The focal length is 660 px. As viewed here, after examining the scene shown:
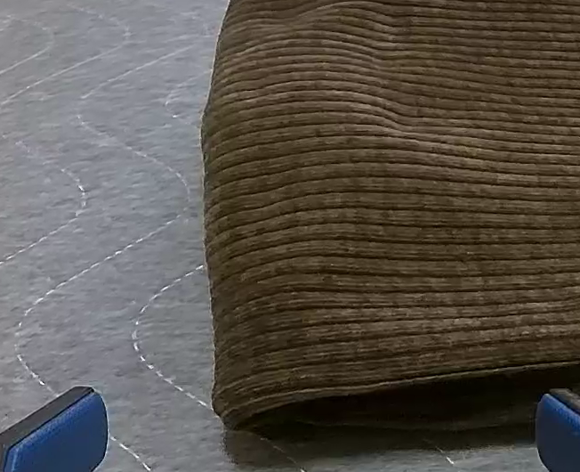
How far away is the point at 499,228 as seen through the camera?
0.740 feet

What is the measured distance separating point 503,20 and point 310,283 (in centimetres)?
16.3

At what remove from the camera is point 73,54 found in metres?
0.42

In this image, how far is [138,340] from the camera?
0.905 ft

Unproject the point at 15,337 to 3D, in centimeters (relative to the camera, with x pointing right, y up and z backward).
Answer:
(-12.3, -4.5, -27.6)

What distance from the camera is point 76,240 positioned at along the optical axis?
31.3cm

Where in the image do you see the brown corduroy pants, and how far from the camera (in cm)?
(513,192), 23.3 cm

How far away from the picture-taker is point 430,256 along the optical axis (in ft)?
0.72

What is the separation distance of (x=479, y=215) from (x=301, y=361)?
0.08 metres

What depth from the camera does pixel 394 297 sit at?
0.21 metres

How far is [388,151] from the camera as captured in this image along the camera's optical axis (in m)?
0.23

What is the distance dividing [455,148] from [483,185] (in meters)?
0.02

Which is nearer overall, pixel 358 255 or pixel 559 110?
pixel 358 255

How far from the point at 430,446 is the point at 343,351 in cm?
6.5

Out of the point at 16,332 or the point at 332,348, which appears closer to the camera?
the point at 332,348

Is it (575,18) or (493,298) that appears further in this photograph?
(575,18)

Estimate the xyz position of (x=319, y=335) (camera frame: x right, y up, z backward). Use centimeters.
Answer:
(0.9, -3.1, -20.9)

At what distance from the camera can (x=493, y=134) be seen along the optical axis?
0.819ft
